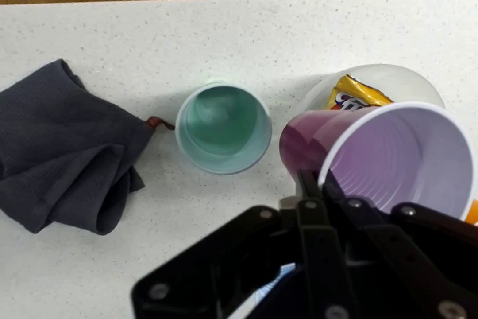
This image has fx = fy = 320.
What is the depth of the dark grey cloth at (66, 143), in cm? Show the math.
Actual size ≈ 17.6 cm
Endpoints: (13, 219), (99, 98)
Size in the image = √((99 − 13)² + (219 − 98)²) = 148 px
Depth = focal length × actual size / size in the image = 320 × 17.6 / 148 = 38.1 cm
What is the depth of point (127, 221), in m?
0.460
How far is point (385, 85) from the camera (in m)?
0.370
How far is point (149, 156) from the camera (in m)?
0.429
